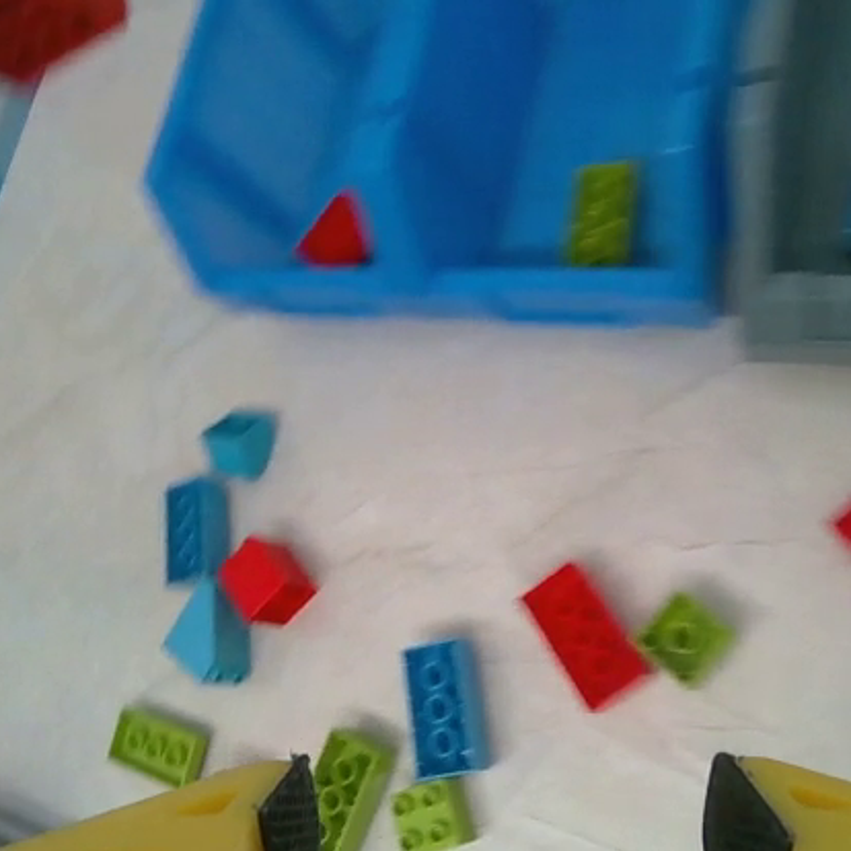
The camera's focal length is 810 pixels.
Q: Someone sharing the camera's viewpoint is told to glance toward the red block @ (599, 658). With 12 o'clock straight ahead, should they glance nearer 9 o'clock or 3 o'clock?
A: 3 o'clock
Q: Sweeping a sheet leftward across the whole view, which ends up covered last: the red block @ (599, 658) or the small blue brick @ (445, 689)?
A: The small blue brick
